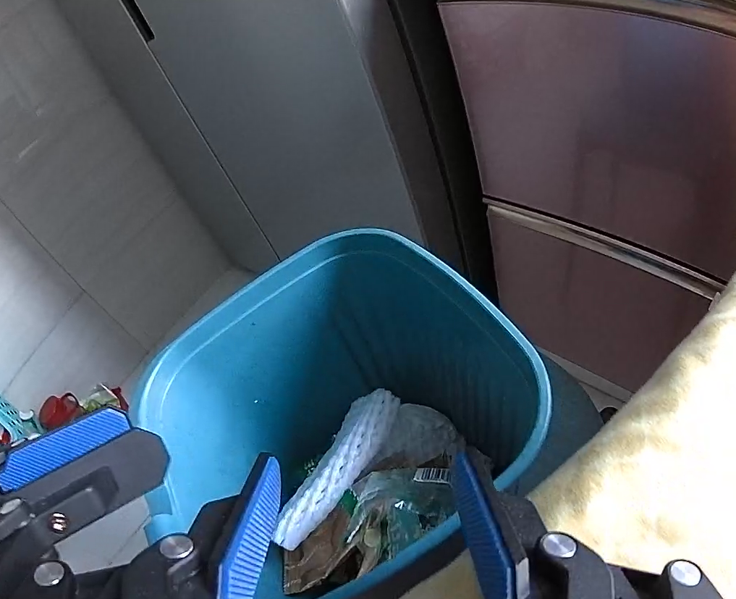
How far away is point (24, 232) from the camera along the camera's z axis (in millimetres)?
967

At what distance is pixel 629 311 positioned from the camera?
1.862 feet

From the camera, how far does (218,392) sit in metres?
0.289

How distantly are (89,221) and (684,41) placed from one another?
1.372m

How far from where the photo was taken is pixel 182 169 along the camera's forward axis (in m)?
1.090

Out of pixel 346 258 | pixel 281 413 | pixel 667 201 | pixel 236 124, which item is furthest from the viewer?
pixel 236 124

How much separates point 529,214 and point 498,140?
119 mm

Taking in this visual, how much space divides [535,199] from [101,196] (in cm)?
115.0

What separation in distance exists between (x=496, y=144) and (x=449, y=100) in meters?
0.086

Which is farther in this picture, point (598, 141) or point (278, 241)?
point (278, 241)

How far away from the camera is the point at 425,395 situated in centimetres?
32.4

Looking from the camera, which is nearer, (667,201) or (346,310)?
(346,310)

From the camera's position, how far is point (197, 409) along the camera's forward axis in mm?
276

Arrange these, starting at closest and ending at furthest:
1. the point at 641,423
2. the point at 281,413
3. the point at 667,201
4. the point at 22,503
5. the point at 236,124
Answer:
1. the point at 22,503
2. the point at 641,423
3. the point at 281,413
4. the point at 667,201
5. the point at 236,124

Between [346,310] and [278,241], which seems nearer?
[346,310]

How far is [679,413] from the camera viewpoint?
96mm

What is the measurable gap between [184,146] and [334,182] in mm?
512

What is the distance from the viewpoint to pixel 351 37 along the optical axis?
432 mm

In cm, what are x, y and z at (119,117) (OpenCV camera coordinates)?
(-70.1, -54.3, 105.6)

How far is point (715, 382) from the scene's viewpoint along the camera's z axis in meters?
0.096

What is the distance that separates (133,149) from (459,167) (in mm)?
995

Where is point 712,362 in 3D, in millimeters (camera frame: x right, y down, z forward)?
(101, 15, 100)

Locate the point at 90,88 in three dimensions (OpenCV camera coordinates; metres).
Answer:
(-0.757, -0.615, 0.959)
